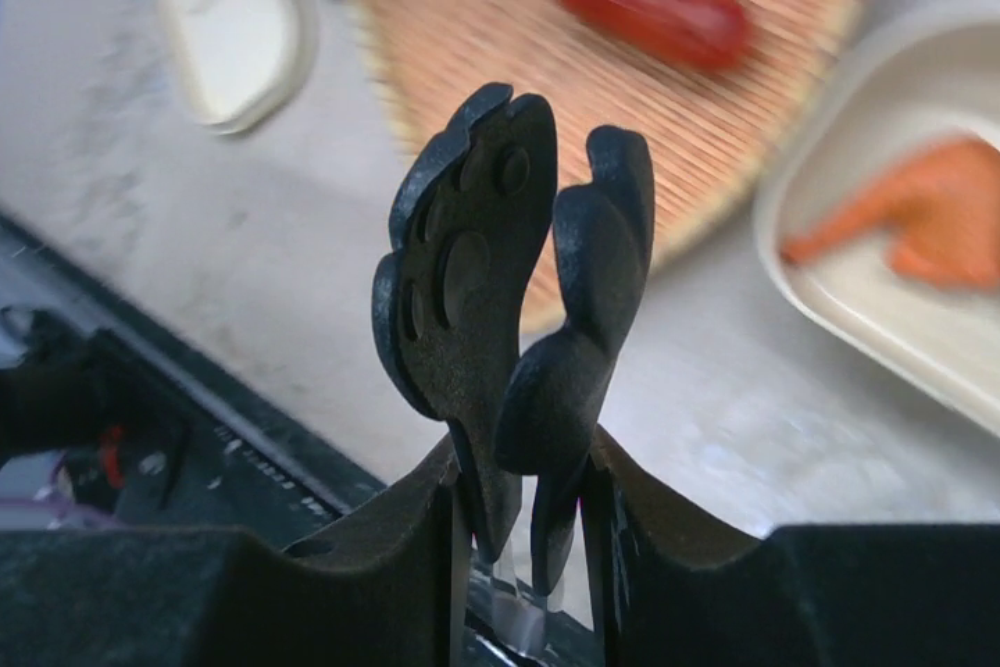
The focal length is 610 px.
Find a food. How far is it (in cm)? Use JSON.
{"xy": [952, 198], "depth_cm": 19.0}
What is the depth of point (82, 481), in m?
0.448
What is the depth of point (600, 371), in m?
0.101
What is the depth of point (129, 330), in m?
0.436
